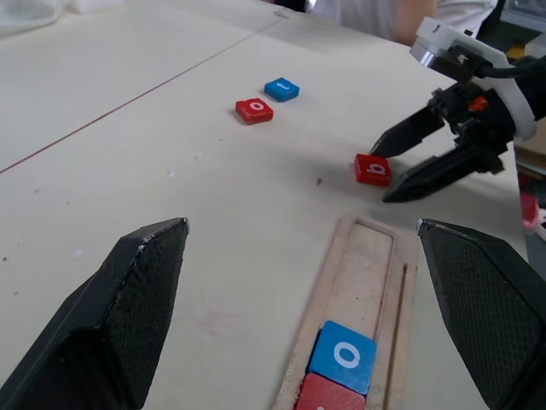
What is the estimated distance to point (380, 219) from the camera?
26.1 centimetres

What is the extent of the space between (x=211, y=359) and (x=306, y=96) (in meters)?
0.310

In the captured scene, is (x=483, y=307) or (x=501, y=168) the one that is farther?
(x=501, y=168)

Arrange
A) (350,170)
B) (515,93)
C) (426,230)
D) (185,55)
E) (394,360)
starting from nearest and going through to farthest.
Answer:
(426,230)
(394,360)
(515,93)
(350,170)
(185,55)

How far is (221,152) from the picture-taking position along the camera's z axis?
28.5cm

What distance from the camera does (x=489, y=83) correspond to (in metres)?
0.233

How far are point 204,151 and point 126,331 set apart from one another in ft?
0.760

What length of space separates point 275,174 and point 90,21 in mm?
352

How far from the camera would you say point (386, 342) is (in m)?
0.187

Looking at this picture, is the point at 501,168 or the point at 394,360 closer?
the point at 394,360

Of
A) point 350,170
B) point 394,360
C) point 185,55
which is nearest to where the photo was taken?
point 394,360

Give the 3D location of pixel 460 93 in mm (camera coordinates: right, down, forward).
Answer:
(142, -88, 252)

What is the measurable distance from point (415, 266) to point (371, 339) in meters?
0.073

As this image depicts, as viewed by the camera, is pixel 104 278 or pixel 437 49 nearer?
pixel 104 278

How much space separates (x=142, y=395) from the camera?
0.070m

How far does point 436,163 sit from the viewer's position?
10.05 inches

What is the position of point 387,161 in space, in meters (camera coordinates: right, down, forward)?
(0.105, -0.043, 0.306)

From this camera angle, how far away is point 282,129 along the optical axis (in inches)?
12.93

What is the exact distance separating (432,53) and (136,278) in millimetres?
250

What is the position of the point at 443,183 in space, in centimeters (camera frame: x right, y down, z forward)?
(13.2, -2.0, 25.9)

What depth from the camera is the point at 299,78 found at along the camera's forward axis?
415 mm

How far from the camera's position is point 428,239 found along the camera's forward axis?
9.5 cm

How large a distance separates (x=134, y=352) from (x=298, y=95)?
1.170 feet
